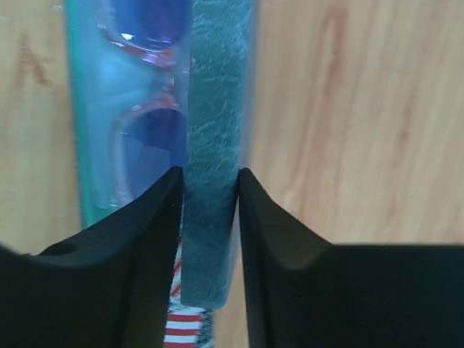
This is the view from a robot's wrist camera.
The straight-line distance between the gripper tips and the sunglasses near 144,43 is 7 centimeters.
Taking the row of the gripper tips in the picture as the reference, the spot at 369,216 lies below it.
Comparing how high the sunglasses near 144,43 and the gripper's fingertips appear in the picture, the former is higher.
